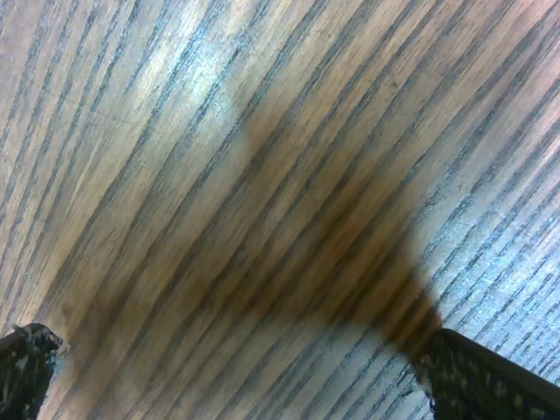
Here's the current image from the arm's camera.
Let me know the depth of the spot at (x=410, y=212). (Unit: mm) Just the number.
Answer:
92
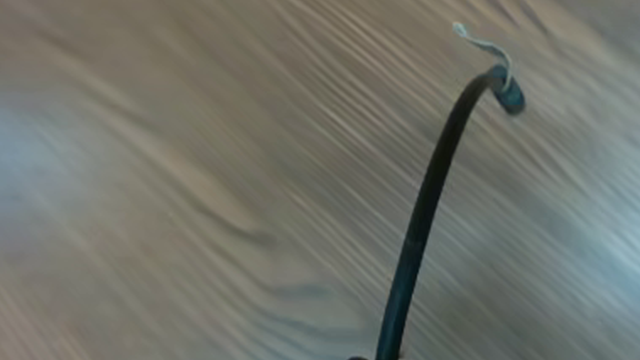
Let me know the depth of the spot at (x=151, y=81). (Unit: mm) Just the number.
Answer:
309
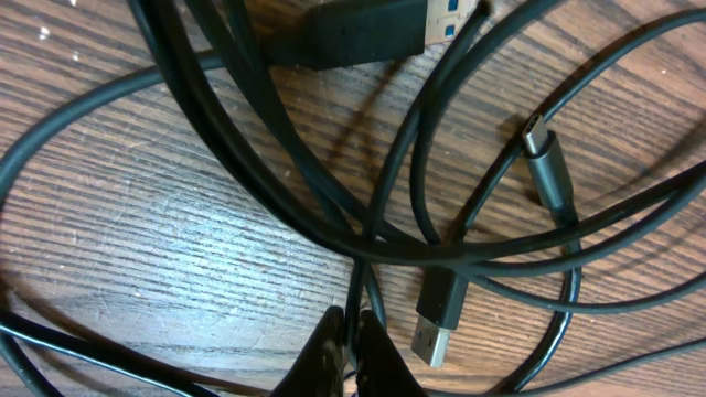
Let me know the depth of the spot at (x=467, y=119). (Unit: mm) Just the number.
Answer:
100
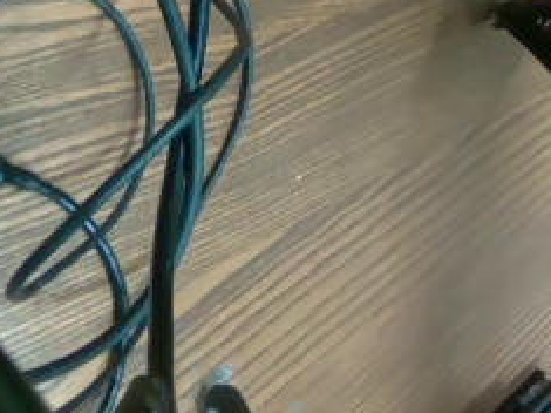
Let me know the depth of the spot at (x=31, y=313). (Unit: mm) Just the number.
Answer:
272
